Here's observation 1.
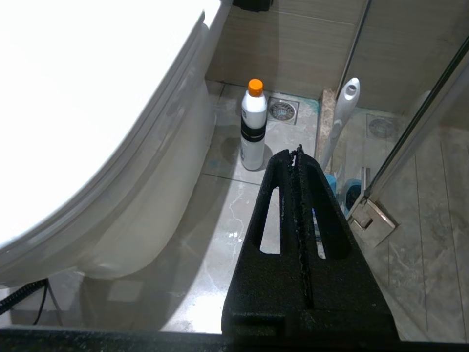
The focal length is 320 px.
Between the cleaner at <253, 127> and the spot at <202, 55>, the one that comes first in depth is the spot at <202, 55>.
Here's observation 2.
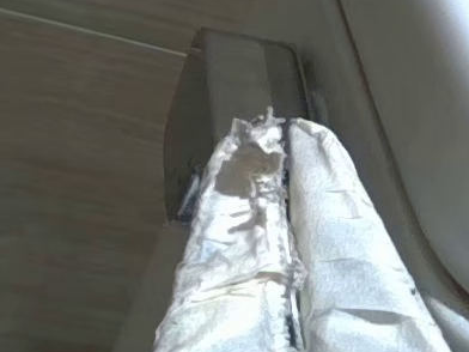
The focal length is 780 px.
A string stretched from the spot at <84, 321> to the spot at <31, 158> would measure 6.7 inches.
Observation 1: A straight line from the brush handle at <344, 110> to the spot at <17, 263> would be 17.0 inches long.
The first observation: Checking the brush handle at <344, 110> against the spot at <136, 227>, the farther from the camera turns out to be the spot at <136, 227>.
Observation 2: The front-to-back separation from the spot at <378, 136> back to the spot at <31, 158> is 12.3 inches.
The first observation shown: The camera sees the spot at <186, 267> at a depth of 28.2 inches.
